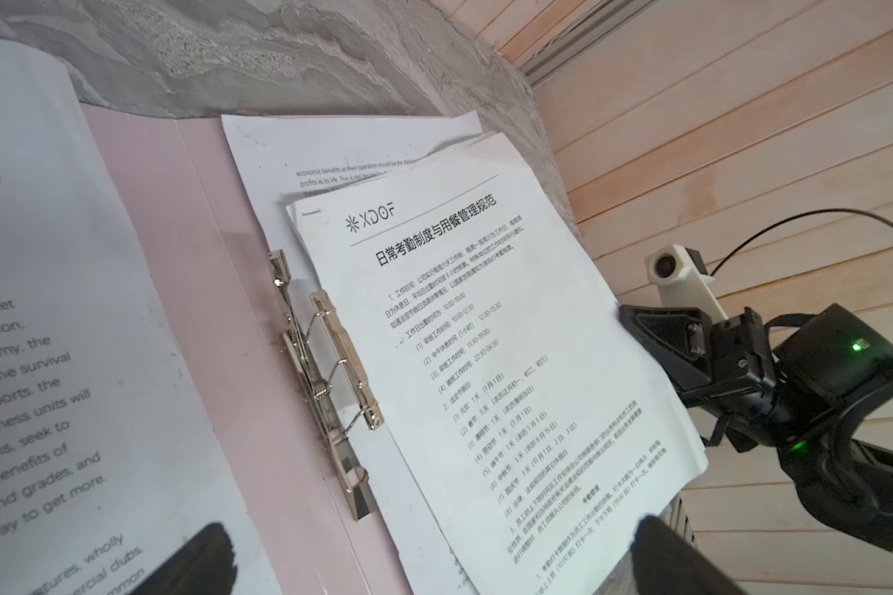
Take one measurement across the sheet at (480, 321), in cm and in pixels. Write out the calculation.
Physical span ≈ 31.4 cm
Opposite edges: (396, 172), (615, 562)
Apparent span = √((615 - 396)² + (562 - 172)²) = 447 px
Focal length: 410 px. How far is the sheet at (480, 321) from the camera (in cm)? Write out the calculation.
Depth = focal length × physical span / apparent span = 410 × 31.4 / 447 = 28.8 cm
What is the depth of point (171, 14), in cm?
20.6
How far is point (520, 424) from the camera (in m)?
0.29
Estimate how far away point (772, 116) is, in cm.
57.3
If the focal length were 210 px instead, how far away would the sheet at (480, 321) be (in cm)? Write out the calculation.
Depth = focal length × physical span / apparent span = 210 × 31.4 / 447 = 14.8 cm
